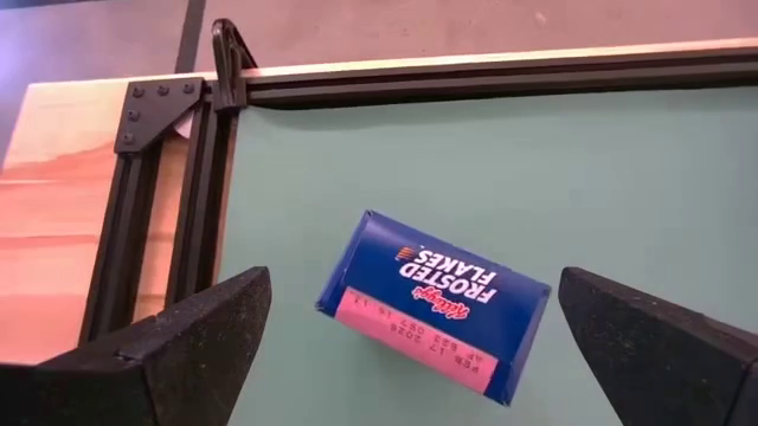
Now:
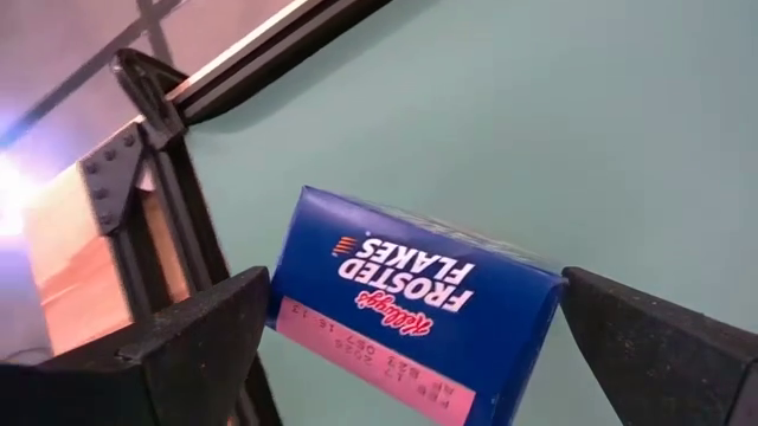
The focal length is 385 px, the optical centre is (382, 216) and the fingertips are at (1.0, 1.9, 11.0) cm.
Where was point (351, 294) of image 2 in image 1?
[408, 288]
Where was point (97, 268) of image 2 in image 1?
[86, 176]
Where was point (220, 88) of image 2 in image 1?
[295, 91]
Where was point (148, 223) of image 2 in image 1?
[160, 161]
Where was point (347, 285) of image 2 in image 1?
[406, 282]
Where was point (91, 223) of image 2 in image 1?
[105, 135]
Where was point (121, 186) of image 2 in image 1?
[158, 120]
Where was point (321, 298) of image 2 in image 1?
[383, 291]
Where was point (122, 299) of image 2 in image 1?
[101, 217]
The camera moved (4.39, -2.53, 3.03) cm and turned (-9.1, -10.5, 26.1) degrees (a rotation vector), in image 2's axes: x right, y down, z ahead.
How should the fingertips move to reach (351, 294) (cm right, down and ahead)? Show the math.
In image 1: (408, 288)
Lens distortion: small
With the camera's turn undone = (408, 288) rotated by (9.1, 10.5, -26.1) degrees = (494, 194)
Shift in x = 494 − 351 = 143 px
Pixels from centre = 494 − 382 = 112 px
Depth = (focal length × move right − pixels from centre × move ahead) / shift = (385 × 4.39 − 112 × 3.03) / 143 = (1690.15 − 339.36) / 143 = 1350.79 / 143 = 9.4 cm
Right of the camera = (x − centre x) × depth / focal length = (351 − 382) × 9.4 / 385 = -0.8 cm
Down from the camera = (y − centre y) × depth / focal length = (294 − 216) × 9.4 / 385 = 1.9 cm
Offset = (right, down, depth) − fingertips = (-0.8, 1.9, 9.4) − (1.0, 1.9, 11.0) = (-1.8, 0.0, -1.6) cm
Between the fingers? yes
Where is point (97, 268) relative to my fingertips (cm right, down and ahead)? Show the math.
In image 1: (86, 176)
Lens distortion: small
With the camera's turn undone = (86, 176) rotated by (9.1, 10.5, -26.1) degrees = (181, 229)
Shift in x = 181 − 97 = 84 px
Pixels from centre = 181 − 382 = -201 px
Depth = (focal length × move right − pixels from centre × move ahead) / shift = (385 × 4.39 − (-201) × 3.03) / 84 = (1690.15 − (-609.03)) / 84 = 2299.18 / 84 = 27.4 cm
Right of the camera ≈ -20.6 cm
Down from the camera ≈ 3.7 cm
Offset = (right, down, depth) − fingertips = (-20.6, 3.7, 27.4) − (1.0, 1.9, 11.0) = (-21.6, 1.8, 16.4) cm
Between the fingers? no
